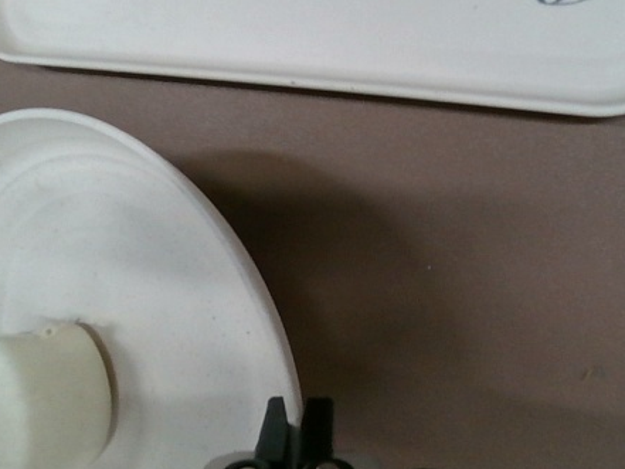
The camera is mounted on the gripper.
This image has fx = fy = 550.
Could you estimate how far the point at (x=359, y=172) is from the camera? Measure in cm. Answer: 20.6 centimetres from the camera.
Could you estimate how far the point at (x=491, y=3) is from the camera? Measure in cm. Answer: 18.0 centimetres from the camera.
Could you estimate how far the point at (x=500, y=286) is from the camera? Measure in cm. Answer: 19.1 centimetres from the camera.
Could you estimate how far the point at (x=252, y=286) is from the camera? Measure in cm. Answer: 16.5 centimetres from the camera.
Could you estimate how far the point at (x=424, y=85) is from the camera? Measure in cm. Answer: 19.1 centimetres from the camera.
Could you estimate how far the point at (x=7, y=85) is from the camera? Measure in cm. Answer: 27.0 centimetres from the camera.
